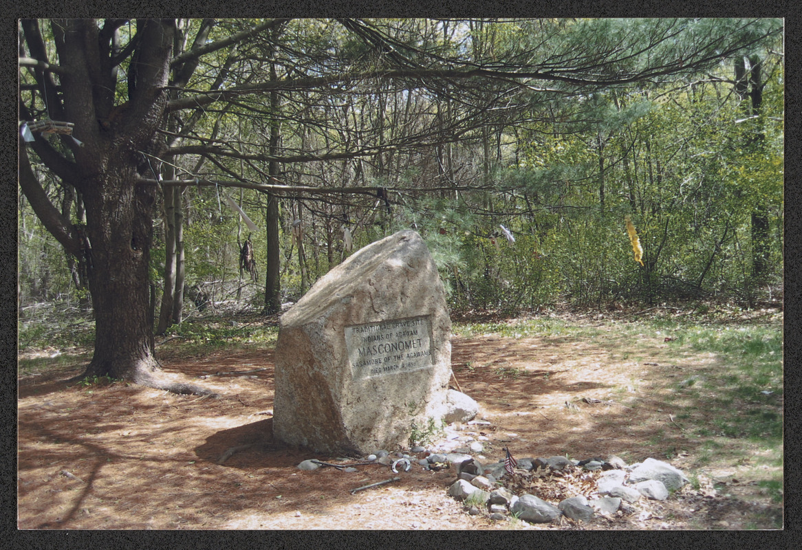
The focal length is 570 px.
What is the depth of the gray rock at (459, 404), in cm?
418.0
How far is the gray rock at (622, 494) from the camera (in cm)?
274.6
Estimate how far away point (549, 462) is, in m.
3.180
